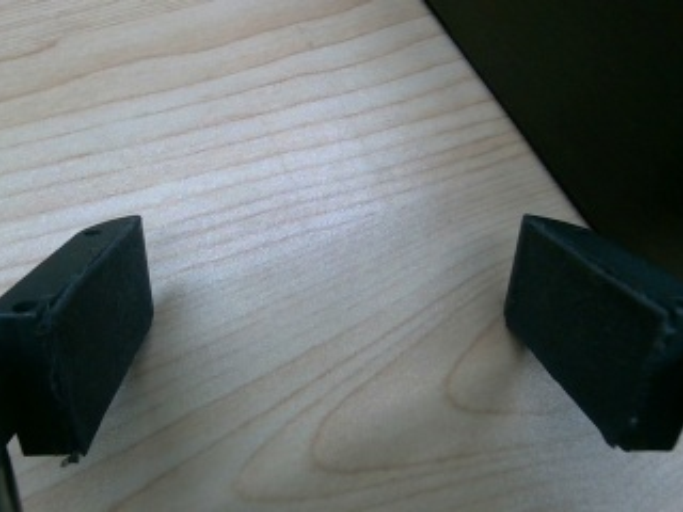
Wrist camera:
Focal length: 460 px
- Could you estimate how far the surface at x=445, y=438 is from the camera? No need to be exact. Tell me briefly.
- Roughly 0.09 m.
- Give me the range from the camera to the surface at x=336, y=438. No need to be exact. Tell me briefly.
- The depth is 0.09 m.
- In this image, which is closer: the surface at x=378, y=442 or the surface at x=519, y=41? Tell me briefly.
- The nearer one is the surface at x=378, y=442.
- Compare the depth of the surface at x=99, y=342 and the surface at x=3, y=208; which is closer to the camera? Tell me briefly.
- It looks like the surface at x=99, y=342 is nearer.
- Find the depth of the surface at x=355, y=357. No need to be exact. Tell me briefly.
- 0.10 m, roughly.
